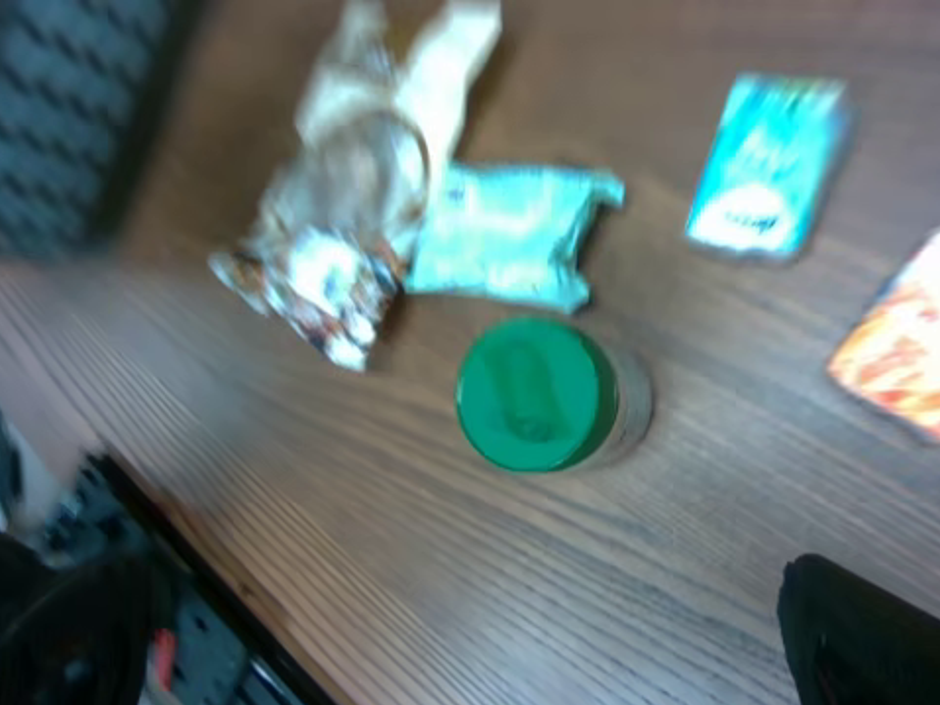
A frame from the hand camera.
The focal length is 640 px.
Question: Tell me how much farther the gripper must advance to line up with the snack pouch at 509,222.
A) 272 mm
B) 169 mm
Answer: A)

Question: The packet at 931,360 — depth?
A) 244 mm
B) 118 mm
Answer: A)

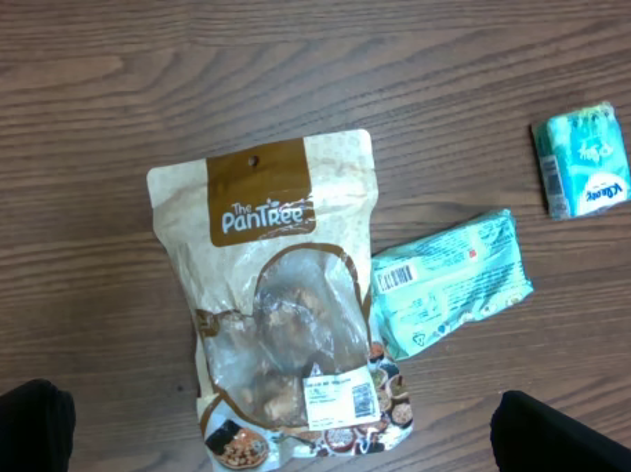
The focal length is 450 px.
Question: Tell me how much farther the gripper must advance to line up with the snack pouch at 261,209.
A) 93 mm
B) 201 mm
C) 437 mm
Answer: B)

Question: The packet at 449,276 — depth?
A) 169 mm
B) 320 mm
C) 604 mm
Answer: B)

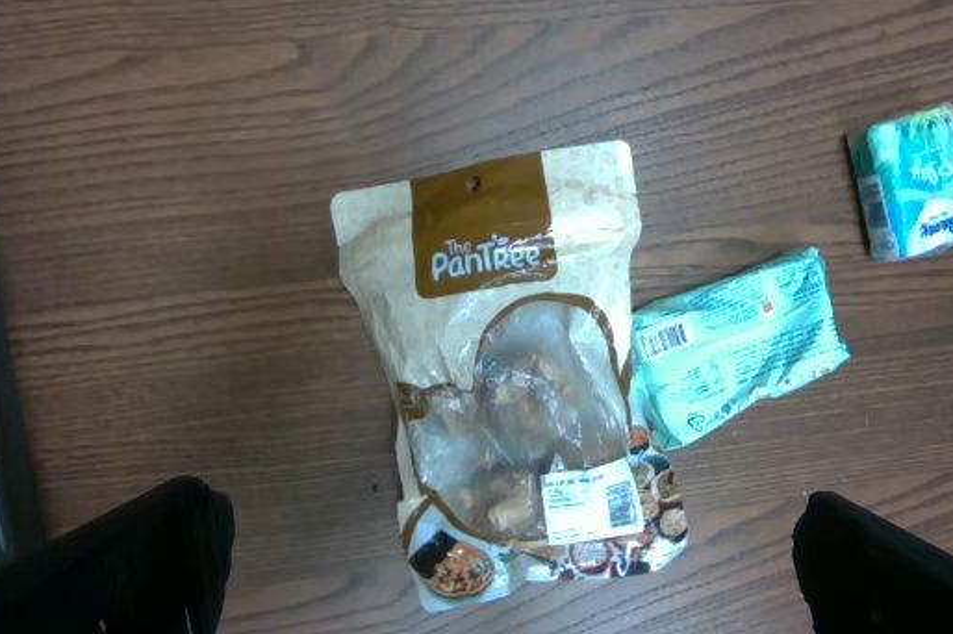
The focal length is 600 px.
Question: Tell me how much farther the gripper must advance to line up with the snack pouch at 484,247.
A) 337 mm
B) 202 mm
C) 121 mm
Answer: B)

Question: The packet at 736,340 — depth?
A) 320 mm
B) 82 mm
C) 162 mm
D) 632 mm
Answer: A)

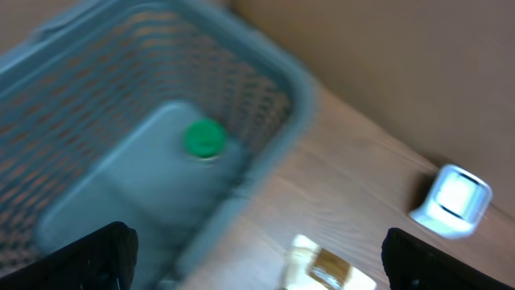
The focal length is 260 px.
Question: Tell me how much farther the gripper must advance to line up with the grey basket at 129,55.
A) 89 mm
B) 174 mm
C) 45 mm
D) 341 mm
Answer: D)

